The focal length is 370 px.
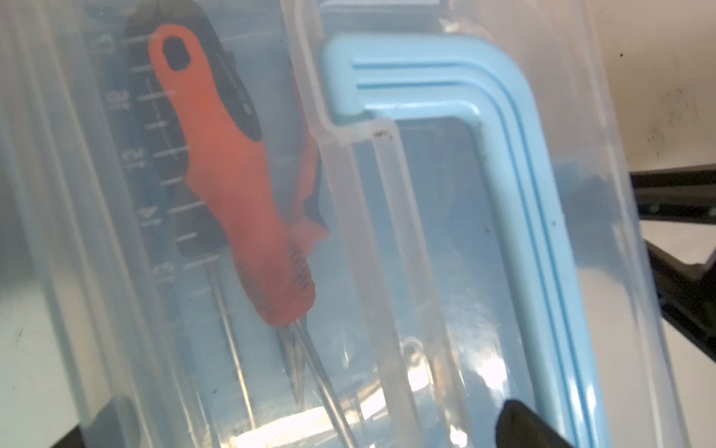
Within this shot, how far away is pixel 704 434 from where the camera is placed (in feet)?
1.00

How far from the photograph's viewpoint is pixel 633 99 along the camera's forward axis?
0.28 metres

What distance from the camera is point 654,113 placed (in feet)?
0.95

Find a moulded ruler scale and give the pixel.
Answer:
[158, 181]

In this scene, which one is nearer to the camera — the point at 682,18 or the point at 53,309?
the point at 53,309

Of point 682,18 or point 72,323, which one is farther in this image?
point 682,18

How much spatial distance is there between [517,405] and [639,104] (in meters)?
0.28

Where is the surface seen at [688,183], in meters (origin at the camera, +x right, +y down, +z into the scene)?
(0.135, -0.016, 0.170)

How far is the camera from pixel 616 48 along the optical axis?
0.28m

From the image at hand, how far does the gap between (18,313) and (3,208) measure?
0.151ft

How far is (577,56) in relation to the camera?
0.27 metres

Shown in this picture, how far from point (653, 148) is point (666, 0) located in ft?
0.34

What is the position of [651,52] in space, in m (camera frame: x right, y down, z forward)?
(0.209, -0.117, 0.290)

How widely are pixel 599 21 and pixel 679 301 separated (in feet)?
0.63

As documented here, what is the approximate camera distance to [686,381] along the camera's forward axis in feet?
0.98

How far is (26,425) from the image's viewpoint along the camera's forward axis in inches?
6.05

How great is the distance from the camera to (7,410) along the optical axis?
0.495 ft
